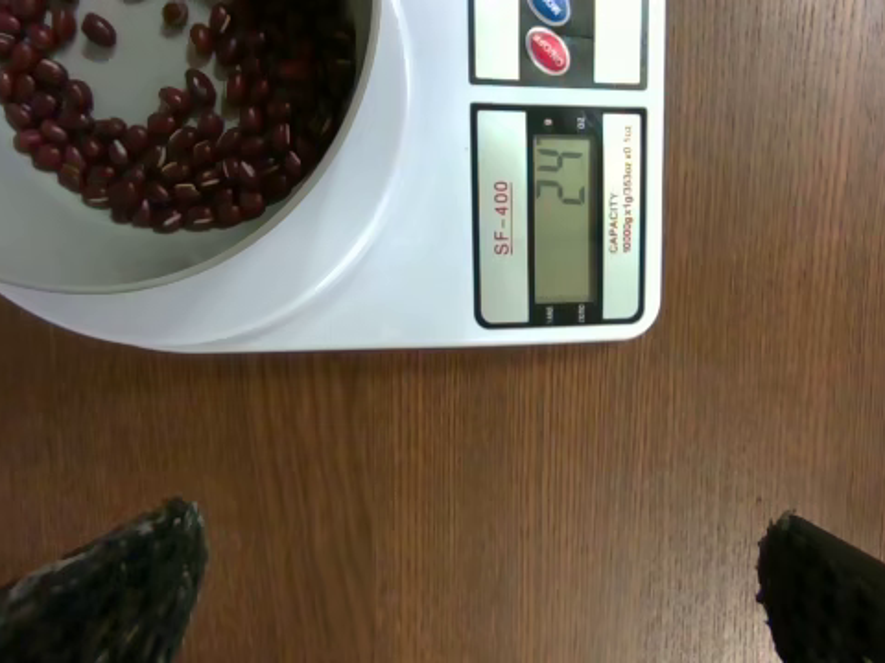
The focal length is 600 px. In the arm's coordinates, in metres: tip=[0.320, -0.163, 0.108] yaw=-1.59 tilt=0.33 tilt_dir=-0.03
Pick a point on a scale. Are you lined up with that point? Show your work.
Scale: pixel (465, 238)
Spot straight below the gripper: (490, 387)
Error right in the image ~ -0.008 m
Error up in the image ~ 0.052 m
Image right, in the arm's axes = (cos(yaw), sin(yaw)) = (cos(-1.59), sin(-1.59)) = (-0.019, -1.000)
Image up, in the arm's axes = (-sin(yaw), cos(yaw)) = (1.000, -0.019)
Move = error right * image right + error up * image up = -0.008 * (-0.019, -1.000) + 0.052 * (1.000, -0.019) = (0.052, 0.007) m
New position = tip + move = (0.320, -0.163) + (0.052, 0.007) = (0.372, -0.156) m
Length of the move = sqrt(0.052**2 + 0.007**2) = 0.052 m
Lined up (within 0.02 m)? 0.052 >= 0.02, so no
